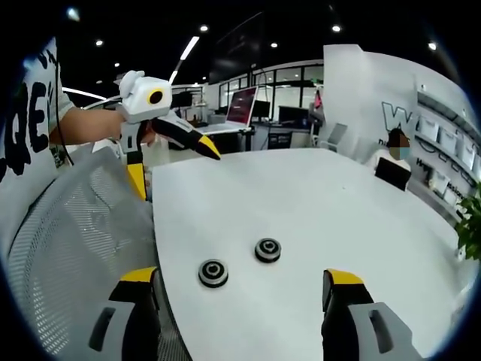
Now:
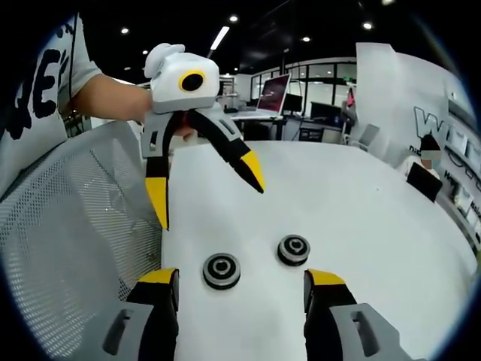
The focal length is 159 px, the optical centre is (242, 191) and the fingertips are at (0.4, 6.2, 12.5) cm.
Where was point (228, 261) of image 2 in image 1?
[218, 264]
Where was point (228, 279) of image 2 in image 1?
[219, 278]
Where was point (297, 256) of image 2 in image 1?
[271, 255]
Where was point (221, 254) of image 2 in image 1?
[211, 260]
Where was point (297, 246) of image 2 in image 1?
[270, 246]
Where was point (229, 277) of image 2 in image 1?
[220, 277]
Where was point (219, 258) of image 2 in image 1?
[210, 263]
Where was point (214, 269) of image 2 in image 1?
[207, 272]
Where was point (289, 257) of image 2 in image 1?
[265, 256]
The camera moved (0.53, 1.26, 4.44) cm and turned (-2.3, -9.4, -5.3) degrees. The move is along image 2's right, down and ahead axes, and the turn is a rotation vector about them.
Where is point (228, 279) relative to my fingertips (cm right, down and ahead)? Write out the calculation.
Same point in image 1: (219, 278)
Lens distortion: too large to triangulate
Depth ≈ 15.0 cm
Right of the camera ≈ -1.4 cm
Down from the camera ≈ 9.3 cm
From the fingertips = (right, down, depth) − fingertips = (-1.4, 9.3, 15.0) − (0.4, 6.2, 12.5) = (-1.8, 3.1, 2.5) cm
Between the fingers? no
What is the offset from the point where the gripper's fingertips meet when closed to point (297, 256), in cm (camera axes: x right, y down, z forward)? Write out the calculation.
Same point in image 1: (271, 255)
Lens distortion: small
With the camera's turn undone = (271, 255) rotated by (2.3, 9.4, 5.3) degrees = (292, 254)
Disparity in x = 292 − 297 = -5 px, too small to triangulate
Depth ≈ 17.3 cm
Right of the camera ≈ 6.8 cm
Down from the camera ≈ 7.9 cm
From the fingertips = (right, down, depth) − fingertips = (6.8, 7.9, 17.3) − (0.4, 6.2, 12.5) = (6.4, 1.7, 4.8) cm
Between the fingers? no
